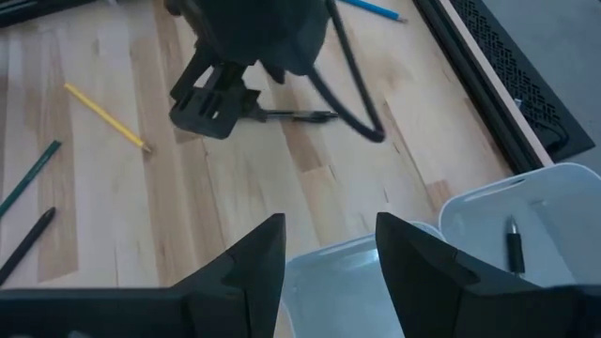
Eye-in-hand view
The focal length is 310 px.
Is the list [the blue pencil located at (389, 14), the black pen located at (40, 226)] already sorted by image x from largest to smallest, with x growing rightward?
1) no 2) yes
2
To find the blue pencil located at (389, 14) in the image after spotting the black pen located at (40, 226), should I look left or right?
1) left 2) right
2
